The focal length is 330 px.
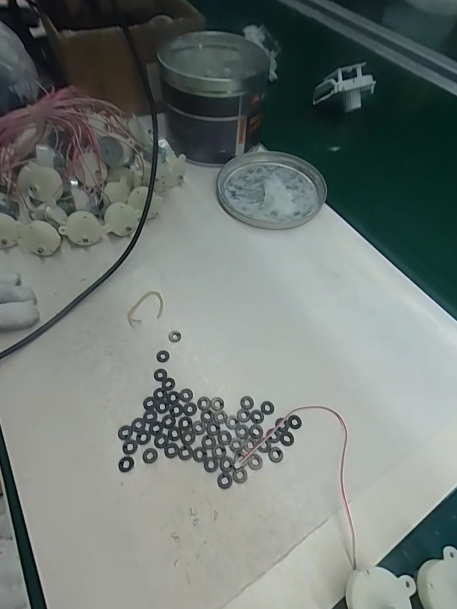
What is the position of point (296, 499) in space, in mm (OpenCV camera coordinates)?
(47, 135, 227)

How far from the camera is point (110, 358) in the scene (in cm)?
27.6

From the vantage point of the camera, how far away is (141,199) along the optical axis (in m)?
0.342

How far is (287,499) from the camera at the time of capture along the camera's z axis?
22.6 cm

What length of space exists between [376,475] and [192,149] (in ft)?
1.277

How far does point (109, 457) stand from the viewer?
23.3 centimetres

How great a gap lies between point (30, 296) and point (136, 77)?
0.919ft

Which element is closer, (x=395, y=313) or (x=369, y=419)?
(x=369, y=419)

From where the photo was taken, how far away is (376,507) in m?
0.228

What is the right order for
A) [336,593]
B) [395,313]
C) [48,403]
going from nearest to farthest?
[336,593], [48,403], [395,313]

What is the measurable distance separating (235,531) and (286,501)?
0.039m

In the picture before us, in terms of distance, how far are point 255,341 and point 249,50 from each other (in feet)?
1.179

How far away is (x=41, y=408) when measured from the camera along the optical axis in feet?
0.830

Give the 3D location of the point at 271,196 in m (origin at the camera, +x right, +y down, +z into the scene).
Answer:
(0.050, -0.126, 0.383)

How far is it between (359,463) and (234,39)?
47.7cm

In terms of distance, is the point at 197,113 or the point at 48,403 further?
the point at 197,113

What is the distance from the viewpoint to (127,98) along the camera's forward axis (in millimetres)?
472

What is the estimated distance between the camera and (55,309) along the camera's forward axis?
0.297 m

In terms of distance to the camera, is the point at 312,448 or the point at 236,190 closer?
the point at 312,448

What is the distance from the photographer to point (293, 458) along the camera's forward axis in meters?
0.241

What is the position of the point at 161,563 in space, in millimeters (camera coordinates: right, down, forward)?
(-41, 159, 203)

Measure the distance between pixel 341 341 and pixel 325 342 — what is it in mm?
15

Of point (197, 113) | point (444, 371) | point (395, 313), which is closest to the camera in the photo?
point (444, 371)
